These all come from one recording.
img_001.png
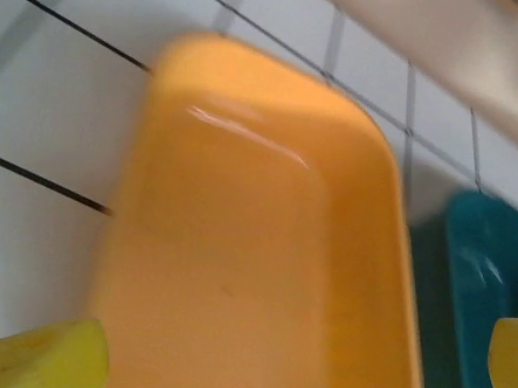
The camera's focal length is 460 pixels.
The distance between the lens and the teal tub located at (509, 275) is 39.6cm.
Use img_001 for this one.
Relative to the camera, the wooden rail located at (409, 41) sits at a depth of 46.8cm.
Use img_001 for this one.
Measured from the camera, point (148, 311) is 23.6cm away.
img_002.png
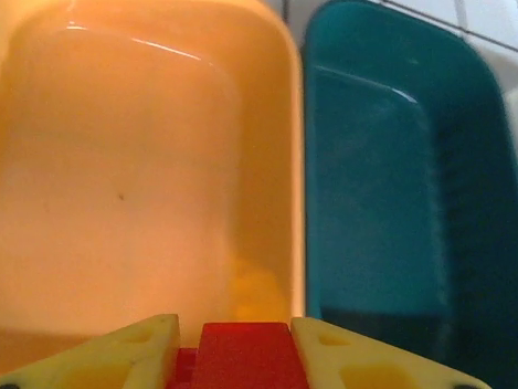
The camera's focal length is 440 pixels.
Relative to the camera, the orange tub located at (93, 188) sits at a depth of 24.0cm.
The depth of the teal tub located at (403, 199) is 33.7cm.
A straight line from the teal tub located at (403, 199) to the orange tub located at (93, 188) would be 22.4cm long.
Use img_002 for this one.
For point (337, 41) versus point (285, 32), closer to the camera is point (285, 32).
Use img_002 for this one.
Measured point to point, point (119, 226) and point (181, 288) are 4.9cm apart.
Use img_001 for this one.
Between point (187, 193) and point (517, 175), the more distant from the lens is point (517, 175).
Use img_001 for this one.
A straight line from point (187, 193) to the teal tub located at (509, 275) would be 29.9cm long.
